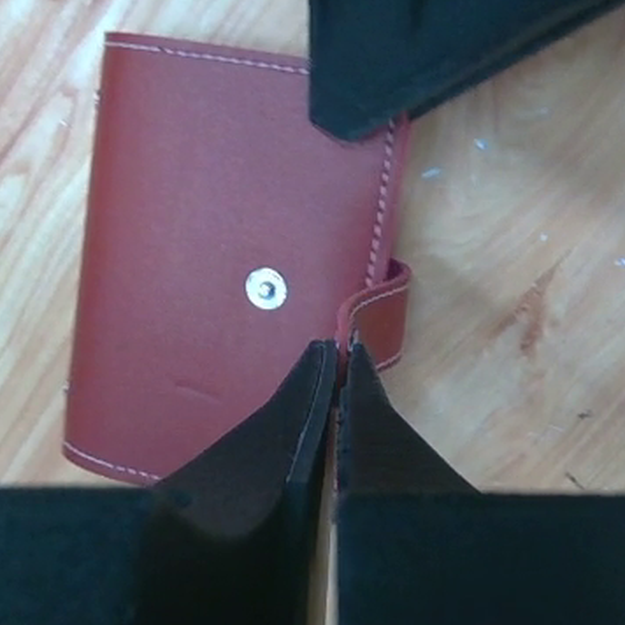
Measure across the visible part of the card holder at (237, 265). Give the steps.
Physical size ≈ 7.7 cm
Opposite edges: (83, 253), (406, 287)
Size in pixels = sqrt((406 - 83)^2 + (287 - 253)^2) = 325 px
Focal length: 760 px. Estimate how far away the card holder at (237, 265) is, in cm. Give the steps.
Distance from the camera = focal length * physical size / size in pixels = 760 * 7.7 / 325 = 18.0 cm
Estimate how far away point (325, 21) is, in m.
0.143
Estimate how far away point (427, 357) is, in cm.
19.7
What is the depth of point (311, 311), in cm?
17.0
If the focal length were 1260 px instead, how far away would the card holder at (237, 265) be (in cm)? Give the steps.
Distance from the camera = focal length * physical size / size in pixels = 1260 * 7.7 / 325 = 29.9 cm
